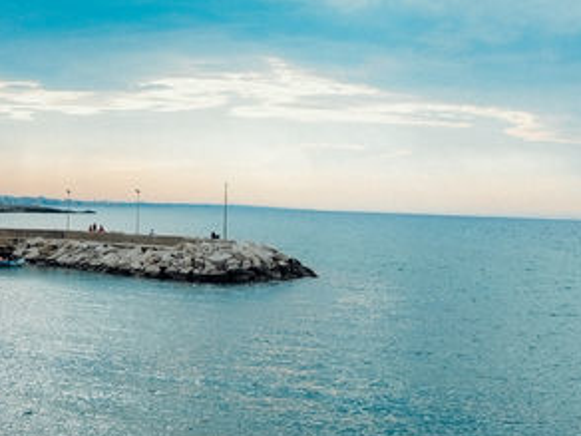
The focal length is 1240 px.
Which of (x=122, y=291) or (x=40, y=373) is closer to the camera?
(x=40, y=373)

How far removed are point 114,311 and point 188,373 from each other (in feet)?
59.0

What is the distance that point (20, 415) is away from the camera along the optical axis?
25712mm

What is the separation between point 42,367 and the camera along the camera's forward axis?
108 feet

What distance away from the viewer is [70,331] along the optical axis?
42338mm

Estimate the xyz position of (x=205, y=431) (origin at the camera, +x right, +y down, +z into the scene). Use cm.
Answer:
(-164, 416, 2416)

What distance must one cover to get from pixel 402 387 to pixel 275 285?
36.0 meters

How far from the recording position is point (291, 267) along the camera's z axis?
74142mm

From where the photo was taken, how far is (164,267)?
222 feet

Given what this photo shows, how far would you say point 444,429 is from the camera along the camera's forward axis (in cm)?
2506

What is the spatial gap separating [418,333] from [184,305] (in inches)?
463

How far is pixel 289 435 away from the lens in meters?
23.8

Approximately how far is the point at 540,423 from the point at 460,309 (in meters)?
32.1

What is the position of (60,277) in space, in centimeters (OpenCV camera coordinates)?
(-1253, 329, 6815)

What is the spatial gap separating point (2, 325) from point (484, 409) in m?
21.4

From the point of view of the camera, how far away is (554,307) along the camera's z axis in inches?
2394

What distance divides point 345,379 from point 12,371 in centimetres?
859

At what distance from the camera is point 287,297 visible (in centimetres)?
5889

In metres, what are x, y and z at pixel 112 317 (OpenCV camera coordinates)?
(-6.75, 3.81, 47.36)
